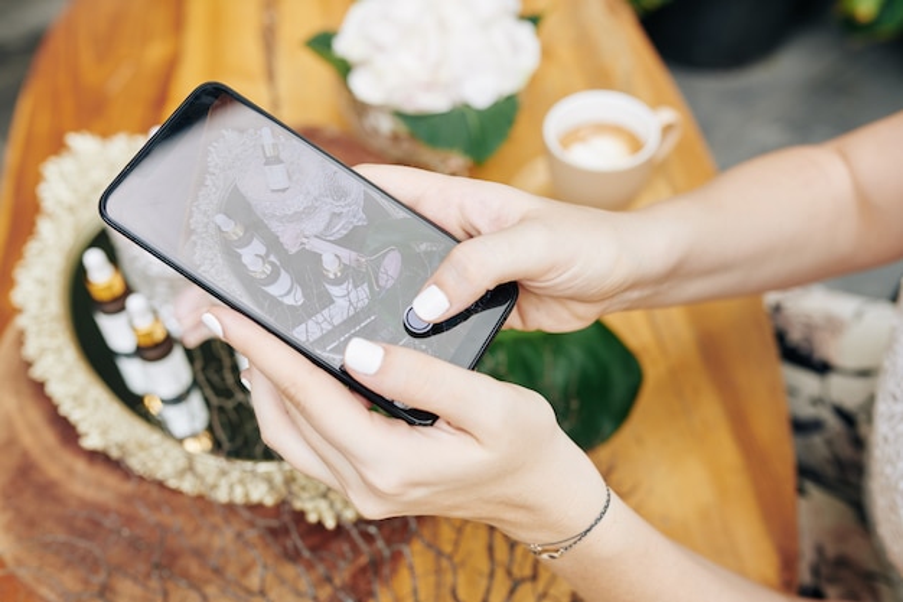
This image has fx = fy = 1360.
Input: What distance separates the gold beaded tray located at (95,370) from the silver bracelet located at (569,542) (centimeters)? Leave out the unit.
Output: 29.0
Input: quick check: the silver bracelet located at (569,542) or the glass serum bottle located at (113,316) closer to cam?
Output: silver bracelet
Input: Can you estimate how far the cosmetic bottle located at (166,374) is from the glass serum bottle located at (113,316) (centimeters)? Leave out the unit.
Output: 4.5
